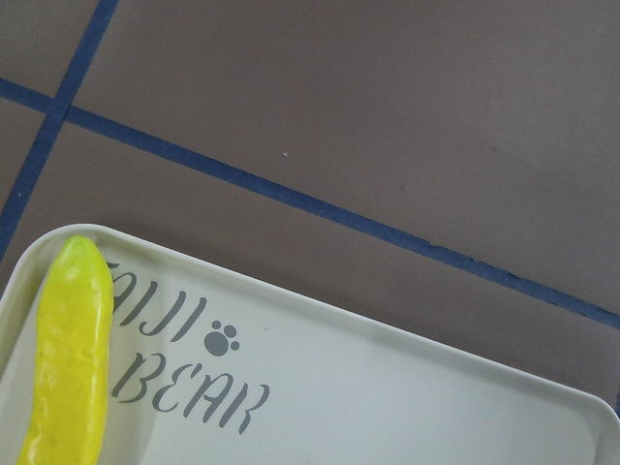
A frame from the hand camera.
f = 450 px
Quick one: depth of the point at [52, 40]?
25.6 centimetres
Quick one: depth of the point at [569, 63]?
32.5 centimetres
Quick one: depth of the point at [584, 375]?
30.2 centimetres
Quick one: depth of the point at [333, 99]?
28.6 centimetres
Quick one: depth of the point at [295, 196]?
27.5 centimetres
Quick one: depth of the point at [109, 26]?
26.3 centimetres
